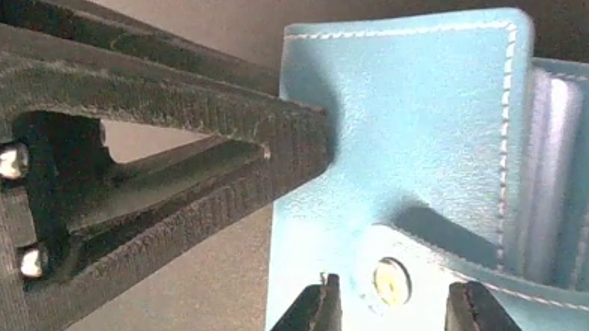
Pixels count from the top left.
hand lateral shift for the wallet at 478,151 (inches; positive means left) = -0.6
